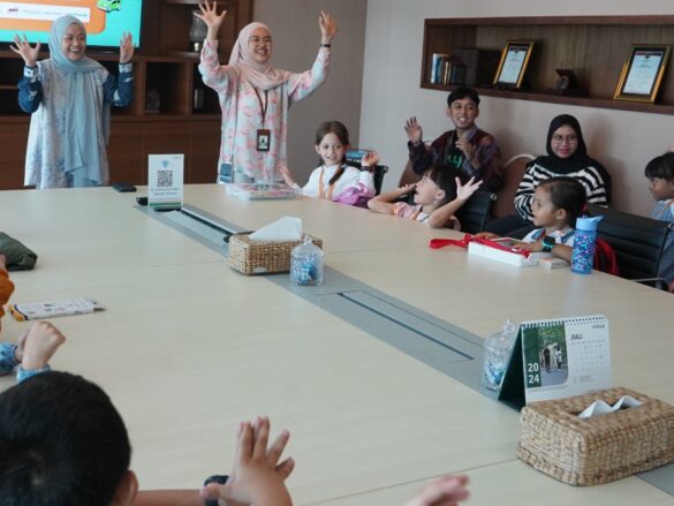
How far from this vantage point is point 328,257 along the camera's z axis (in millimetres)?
2939

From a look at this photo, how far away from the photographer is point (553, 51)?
5480 millimetres

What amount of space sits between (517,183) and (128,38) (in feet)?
8.13

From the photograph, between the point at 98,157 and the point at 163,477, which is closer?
the point at 163,477

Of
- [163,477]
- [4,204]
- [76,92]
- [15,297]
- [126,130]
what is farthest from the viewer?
[126,130]

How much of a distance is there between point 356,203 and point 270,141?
745 millimetres

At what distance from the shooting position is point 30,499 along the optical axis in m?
0.98

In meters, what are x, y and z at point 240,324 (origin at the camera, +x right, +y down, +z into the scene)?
(-0.25, 0.18, 2.17)

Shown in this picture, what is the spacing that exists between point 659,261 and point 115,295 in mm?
1974

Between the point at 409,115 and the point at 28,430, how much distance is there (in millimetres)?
5658

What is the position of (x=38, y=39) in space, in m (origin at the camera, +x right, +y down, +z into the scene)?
(-2.04, -1.45, 5.72)

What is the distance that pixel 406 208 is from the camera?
383 centimetres

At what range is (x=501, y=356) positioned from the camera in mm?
1832

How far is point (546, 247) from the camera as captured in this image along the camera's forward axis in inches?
125

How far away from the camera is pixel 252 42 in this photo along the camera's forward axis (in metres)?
4.51

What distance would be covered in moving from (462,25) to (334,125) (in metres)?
2.20

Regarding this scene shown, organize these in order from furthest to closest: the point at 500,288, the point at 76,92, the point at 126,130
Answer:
the point at 126,130
the point at 76,92
the point at 500,288

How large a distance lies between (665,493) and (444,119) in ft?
15.7

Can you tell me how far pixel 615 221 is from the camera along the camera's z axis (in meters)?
3.38

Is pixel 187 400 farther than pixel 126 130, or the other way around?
pixel 126 130

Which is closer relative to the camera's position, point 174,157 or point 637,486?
point 637,486

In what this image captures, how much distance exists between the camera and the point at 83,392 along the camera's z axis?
1.07 meters

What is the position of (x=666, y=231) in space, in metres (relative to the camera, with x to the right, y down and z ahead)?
(1.19, -0.08, 3.19)
